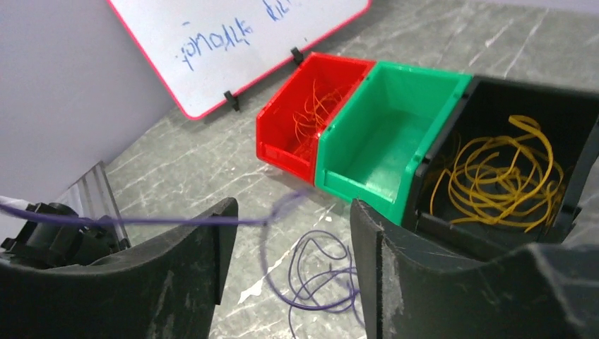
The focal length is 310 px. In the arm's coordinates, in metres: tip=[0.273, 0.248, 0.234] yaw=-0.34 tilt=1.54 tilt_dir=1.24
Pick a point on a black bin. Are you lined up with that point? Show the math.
Black bin: at (562, 109)
Going straight down, the gripper lands at: (376, 312)
Gap right in the image: about 0.214 m
Gap up in the image: about 0.148 m
Image right, in the arm's axes = (cos(yaw), sin(yaw)) = (cos(-0.34), sin(-0.34)) = (0.943, -0.333)
Image up, in the arm's axes = (-sin(yaw), cos(yaw)) = (0.333, 0.943)
Move = gap right * image right + gap up * image up = 0.214 * (0.943, -0.333) + 0.148 * (0.333, 0.943) = (0.251, 0.068) m
Target = tip + move = (0.273, 0.248) + (0.251, 0.068) = (0.524, 0.316) m
Distance to move = sqrt(0.251^2 + 0.068^2) = 0.260 m
Lined up (within 0.02 m)? 0.260 >= 0.02, so no
